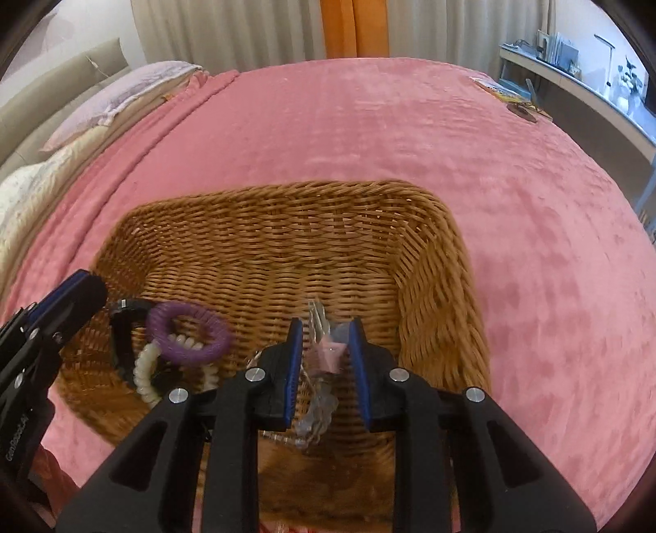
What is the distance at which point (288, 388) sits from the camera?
3.04 inches

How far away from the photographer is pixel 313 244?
0.610 ft

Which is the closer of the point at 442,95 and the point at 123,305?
the point at 123,305

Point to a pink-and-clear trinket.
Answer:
(324,356)

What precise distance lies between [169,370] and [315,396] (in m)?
0.093

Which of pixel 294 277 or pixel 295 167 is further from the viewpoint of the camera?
pixel 295 167

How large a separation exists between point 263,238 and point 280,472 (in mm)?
163

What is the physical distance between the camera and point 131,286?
190mm

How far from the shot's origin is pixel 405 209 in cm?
15.7

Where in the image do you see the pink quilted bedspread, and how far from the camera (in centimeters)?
(492,172), 25.7 centimeters

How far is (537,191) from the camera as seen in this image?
0.764 feet

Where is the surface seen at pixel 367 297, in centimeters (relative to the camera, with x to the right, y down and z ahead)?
(2.8, 2.1, 17.2)

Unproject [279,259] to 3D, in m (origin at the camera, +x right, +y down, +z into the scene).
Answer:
(-0.037, -0.005, 0.194)

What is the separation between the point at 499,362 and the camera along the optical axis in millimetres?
137

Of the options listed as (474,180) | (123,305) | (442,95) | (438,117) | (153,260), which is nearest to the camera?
(123,305)

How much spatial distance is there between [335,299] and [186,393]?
121mm

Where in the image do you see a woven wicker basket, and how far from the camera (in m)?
(287, 229), 0.182 m

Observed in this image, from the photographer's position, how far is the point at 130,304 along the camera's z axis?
13.2cm

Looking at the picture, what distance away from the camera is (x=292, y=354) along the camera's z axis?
94mm

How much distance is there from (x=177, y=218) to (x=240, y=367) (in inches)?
5.36
